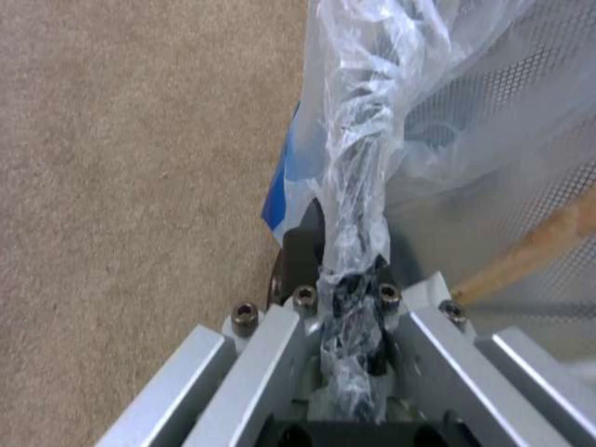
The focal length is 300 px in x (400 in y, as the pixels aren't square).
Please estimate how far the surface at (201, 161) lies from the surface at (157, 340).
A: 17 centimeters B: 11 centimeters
A
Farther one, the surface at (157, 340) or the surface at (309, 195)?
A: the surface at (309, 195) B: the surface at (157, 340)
B
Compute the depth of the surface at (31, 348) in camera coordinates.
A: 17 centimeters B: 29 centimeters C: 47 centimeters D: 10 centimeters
B
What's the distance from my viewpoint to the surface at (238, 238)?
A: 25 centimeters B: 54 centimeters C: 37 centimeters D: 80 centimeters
C
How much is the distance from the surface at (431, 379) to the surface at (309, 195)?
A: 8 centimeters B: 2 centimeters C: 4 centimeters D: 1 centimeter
A
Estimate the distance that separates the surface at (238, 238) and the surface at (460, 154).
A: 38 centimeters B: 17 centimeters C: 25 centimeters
C
